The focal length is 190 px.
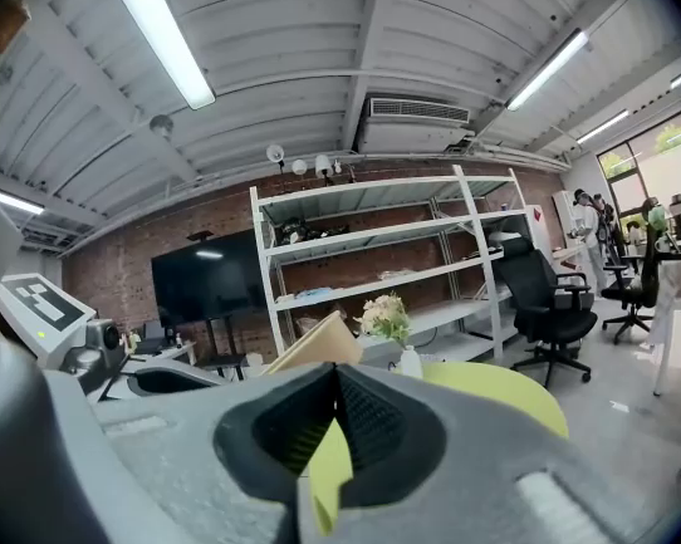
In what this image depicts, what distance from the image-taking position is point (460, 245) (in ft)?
7.716

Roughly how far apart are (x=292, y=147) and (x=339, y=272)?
1.757 meters

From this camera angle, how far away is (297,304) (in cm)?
141.9

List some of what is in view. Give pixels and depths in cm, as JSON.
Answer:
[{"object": "table", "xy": [493, 393], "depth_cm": 38.8}]

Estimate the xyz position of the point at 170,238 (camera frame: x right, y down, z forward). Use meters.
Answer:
(-2.204, -0.445, 1.942)

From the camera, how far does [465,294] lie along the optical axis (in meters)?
2.275

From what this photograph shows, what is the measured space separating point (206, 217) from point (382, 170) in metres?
2.350

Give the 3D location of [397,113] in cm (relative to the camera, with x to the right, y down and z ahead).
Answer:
(60.9, -164.0, 161.2)

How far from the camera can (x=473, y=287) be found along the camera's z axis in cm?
231.4

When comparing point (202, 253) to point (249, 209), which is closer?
point (202, 253)

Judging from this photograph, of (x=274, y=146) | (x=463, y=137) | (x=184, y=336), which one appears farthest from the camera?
(x=463, y=137)

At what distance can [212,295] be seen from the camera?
5.053 ft

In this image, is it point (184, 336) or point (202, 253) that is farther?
point (184, 336)

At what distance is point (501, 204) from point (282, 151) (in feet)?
10.929

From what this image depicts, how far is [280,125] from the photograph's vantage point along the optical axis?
1793mm

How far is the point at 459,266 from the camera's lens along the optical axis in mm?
1622

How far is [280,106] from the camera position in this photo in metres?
1.537

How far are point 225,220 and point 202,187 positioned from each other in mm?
511
